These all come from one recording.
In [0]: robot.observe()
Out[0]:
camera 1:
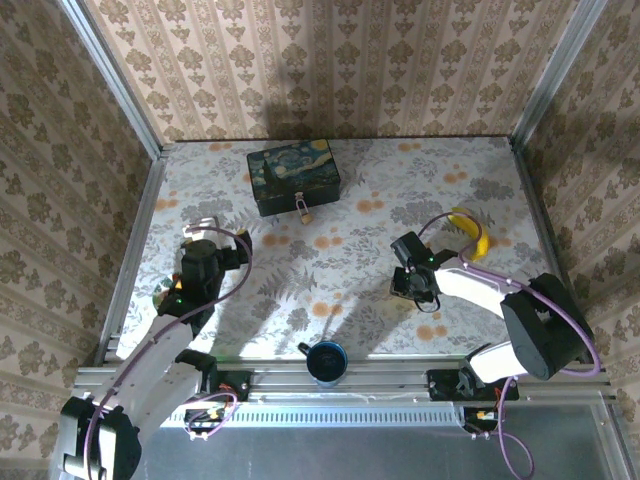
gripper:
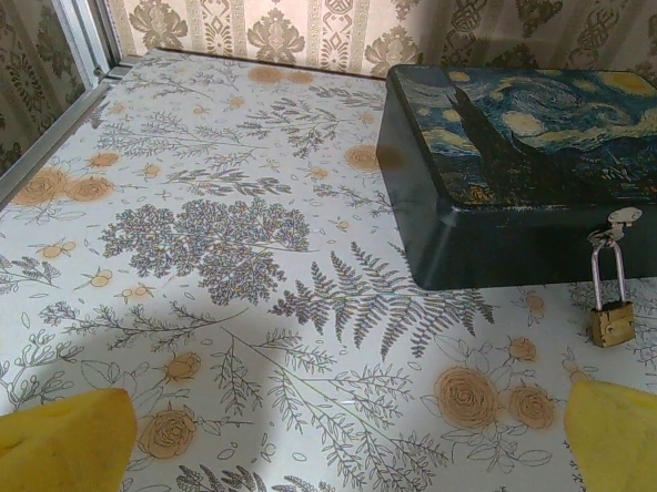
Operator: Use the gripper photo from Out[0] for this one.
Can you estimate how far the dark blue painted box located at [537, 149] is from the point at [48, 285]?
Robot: Roughly 351 mm.
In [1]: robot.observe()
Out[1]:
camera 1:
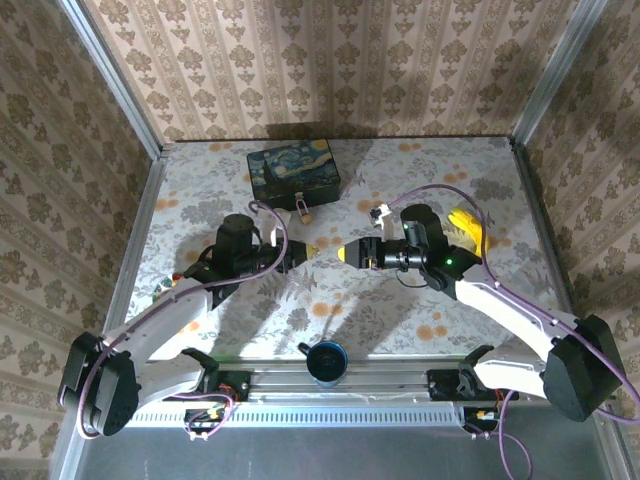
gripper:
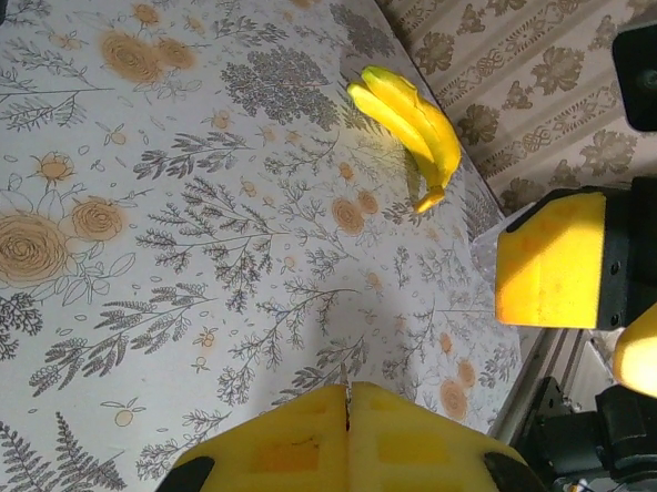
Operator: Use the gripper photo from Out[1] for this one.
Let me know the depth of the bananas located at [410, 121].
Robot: Roughly 507 mm.
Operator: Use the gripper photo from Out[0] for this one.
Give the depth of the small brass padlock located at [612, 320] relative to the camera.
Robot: Roughly 284 mm.
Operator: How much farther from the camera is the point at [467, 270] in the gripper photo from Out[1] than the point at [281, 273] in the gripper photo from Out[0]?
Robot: 204 mm.
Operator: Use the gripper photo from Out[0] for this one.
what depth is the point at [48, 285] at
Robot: Roughly 298 mm.
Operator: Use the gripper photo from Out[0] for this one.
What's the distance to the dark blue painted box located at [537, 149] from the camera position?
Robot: Roughly 297 mm.
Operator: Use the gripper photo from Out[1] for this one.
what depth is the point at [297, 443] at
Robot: Roughly 72 mm.
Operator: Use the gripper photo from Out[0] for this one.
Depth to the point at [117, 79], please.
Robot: Roughly 519 mm.
